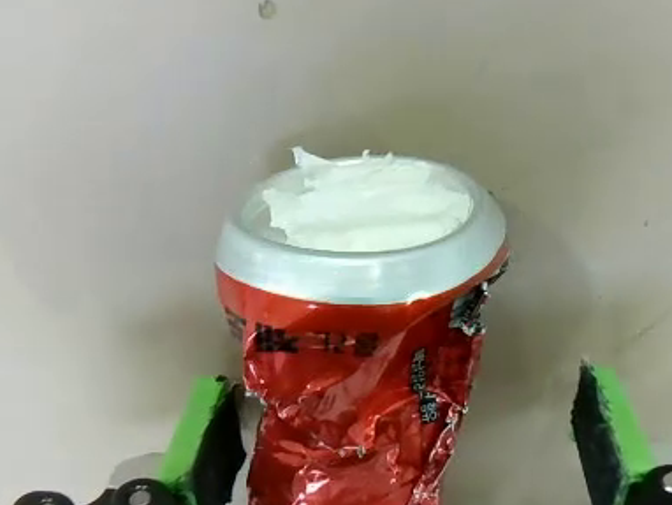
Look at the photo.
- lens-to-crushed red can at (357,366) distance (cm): 10.9
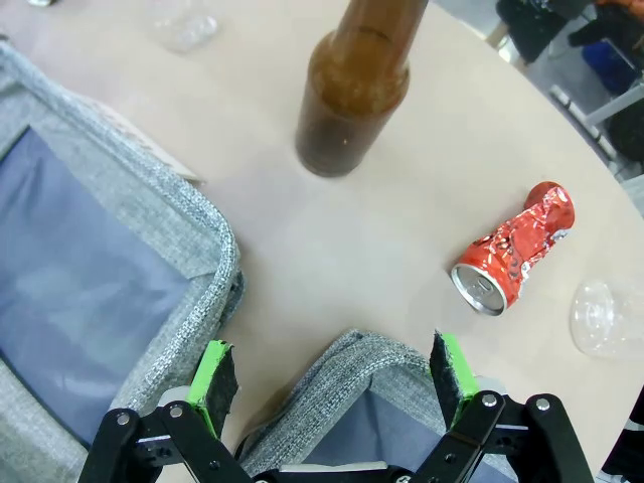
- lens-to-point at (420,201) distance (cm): 28.1
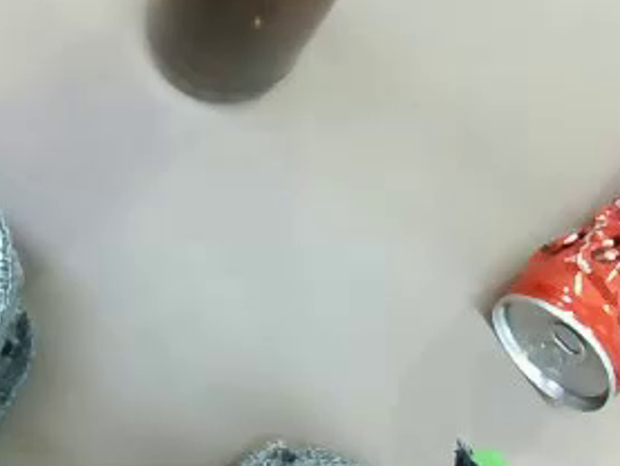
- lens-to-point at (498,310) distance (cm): 27.9
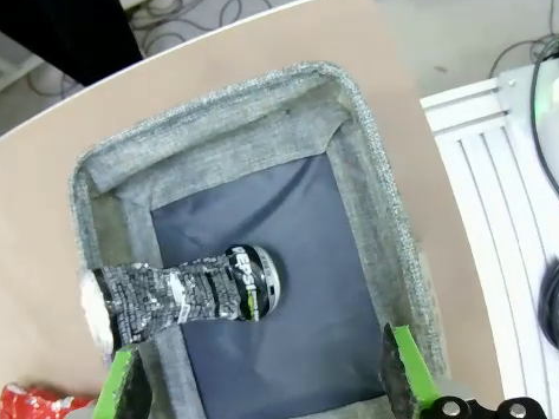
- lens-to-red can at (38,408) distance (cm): 33.2
